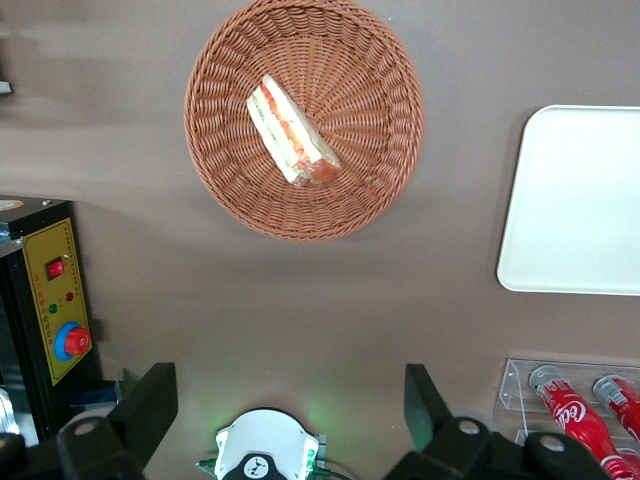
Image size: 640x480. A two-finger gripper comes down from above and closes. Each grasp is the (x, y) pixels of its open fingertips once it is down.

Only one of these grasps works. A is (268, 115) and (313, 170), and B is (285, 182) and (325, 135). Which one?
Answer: B

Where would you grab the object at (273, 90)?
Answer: [[264, 164], [318, 121]]

